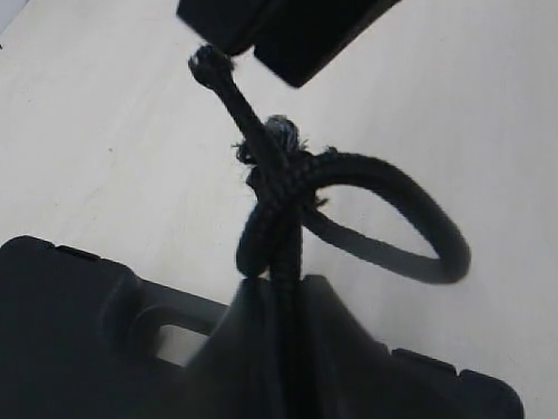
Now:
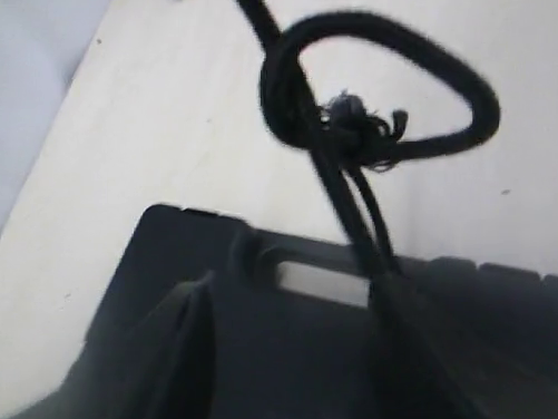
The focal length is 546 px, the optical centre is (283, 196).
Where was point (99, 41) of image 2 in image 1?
[0, 47]
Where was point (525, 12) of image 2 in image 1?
[456, 92]
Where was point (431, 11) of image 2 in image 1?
[365, 76]
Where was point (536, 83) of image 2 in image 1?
[463, 162]
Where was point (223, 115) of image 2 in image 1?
[128, 146]
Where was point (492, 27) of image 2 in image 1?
[424, 101]
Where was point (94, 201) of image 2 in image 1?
out of view
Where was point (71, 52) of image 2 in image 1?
out of view
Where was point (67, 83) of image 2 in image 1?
out of view
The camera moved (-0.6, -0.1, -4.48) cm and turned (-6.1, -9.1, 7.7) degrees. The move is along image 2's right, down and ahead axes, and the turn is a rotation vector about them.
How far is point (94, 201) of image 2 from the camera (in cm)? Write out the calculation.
In image 1: out of view, so can't triangulate
Estimated depth ≈ 45.4 cm
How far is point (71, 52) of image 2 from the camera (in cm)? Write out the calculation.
In image 1: out of view, so can't triangulate
Estimated depth ≈ 55.1 cm
